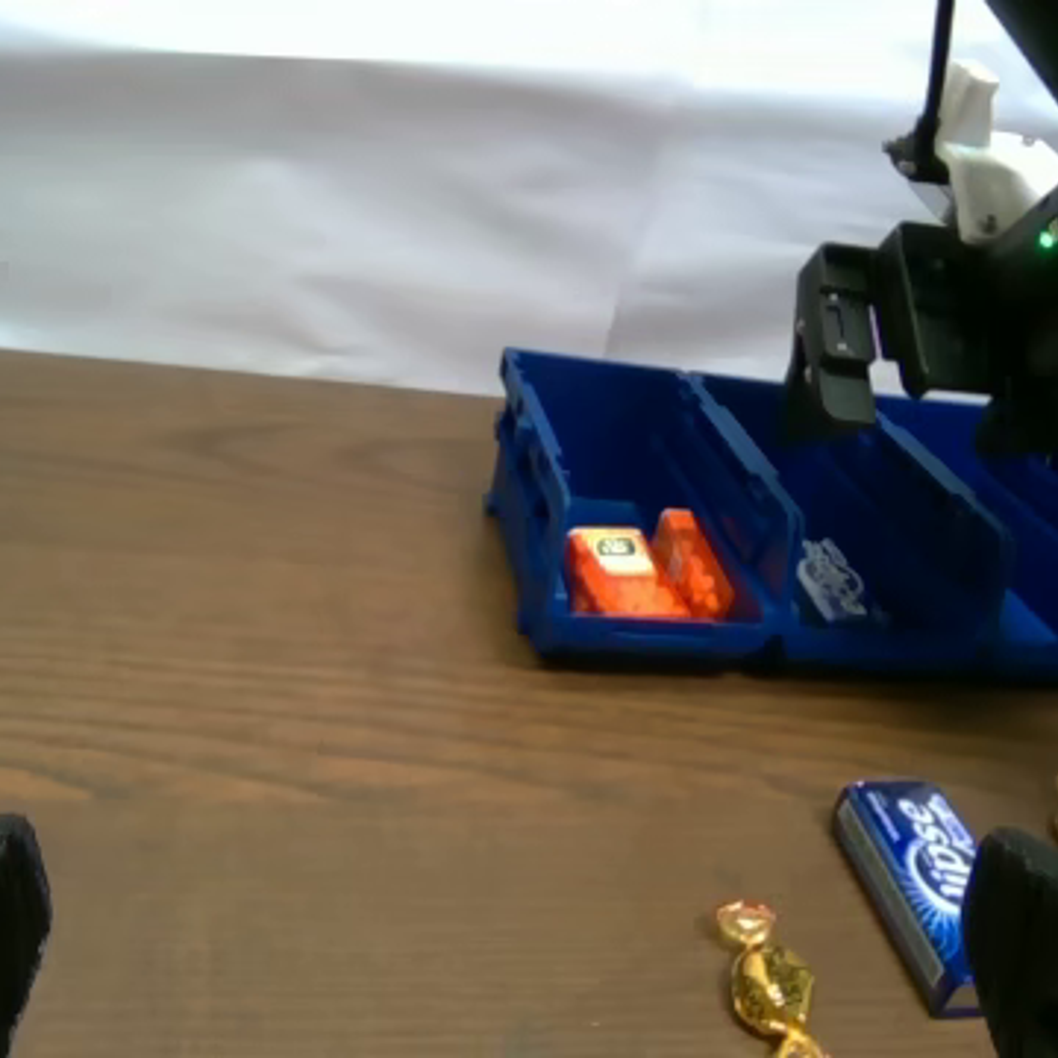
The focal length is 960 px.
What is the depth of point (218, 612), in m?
0.40
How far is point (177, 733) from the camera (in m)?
0.34
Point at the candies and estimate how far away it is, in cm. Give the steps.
Position in the image: (768, 971)
Edge pixels: (729, 989), (810, 972)
Apparent size = √((810 − 729)² + (989 − 972)²) = 83 px
Actual size ≈ 2.4 cm
Depth = focal length × actual size / apparent size = 960 × 2.4 / 83 = 27.8 cm
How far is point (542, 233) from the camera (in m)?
0.58
